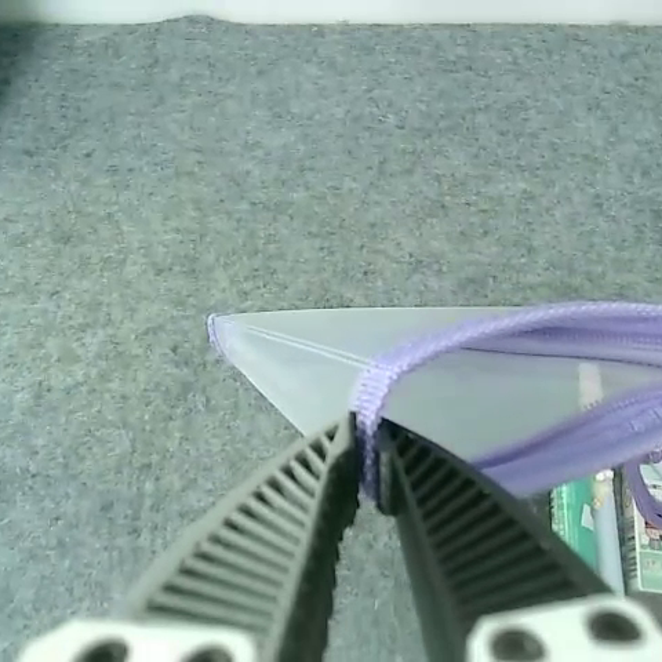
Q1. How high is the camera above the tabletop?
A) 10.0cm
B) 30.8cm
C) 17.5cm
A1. B) 30.8cm

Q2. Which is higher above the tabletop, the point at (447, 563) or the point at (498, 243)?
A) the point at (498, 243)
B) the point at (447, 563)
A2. B) the point at (447, 563)

